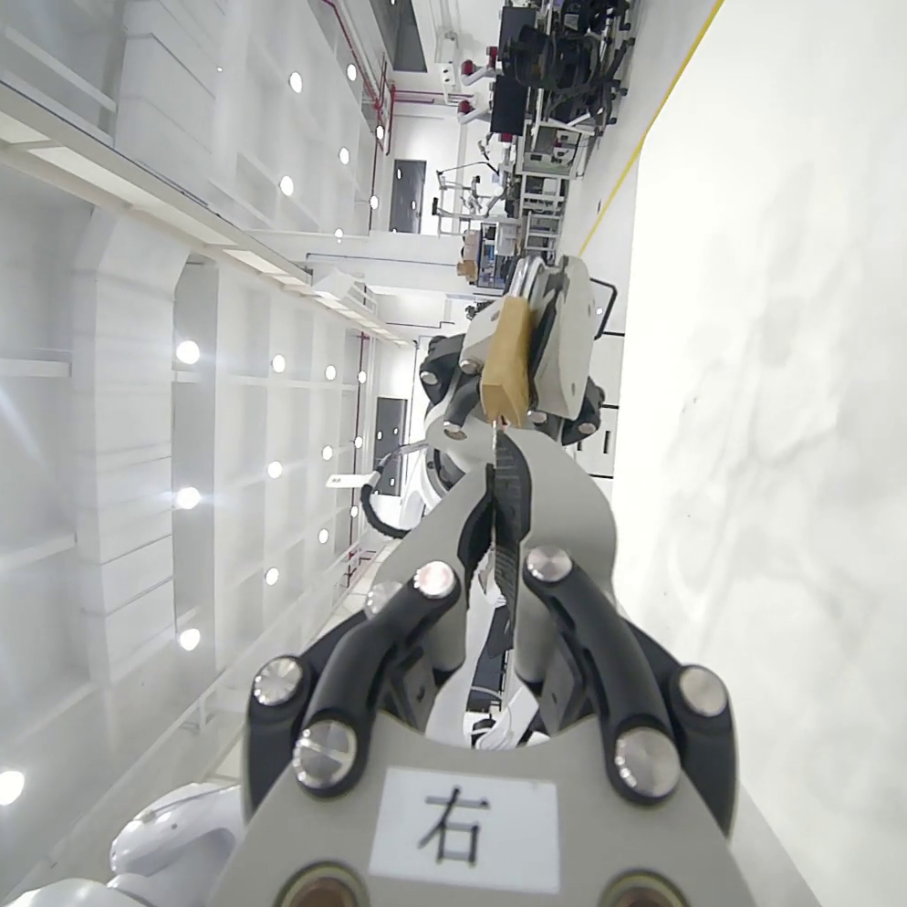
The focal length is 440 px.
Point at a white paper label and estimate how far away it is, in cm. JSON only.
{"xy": [445, 828], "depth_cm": 5.2}
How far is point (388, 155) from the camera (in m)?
5.95
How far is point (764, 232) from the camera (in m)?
0.28
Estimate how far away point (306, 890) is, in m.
0.05
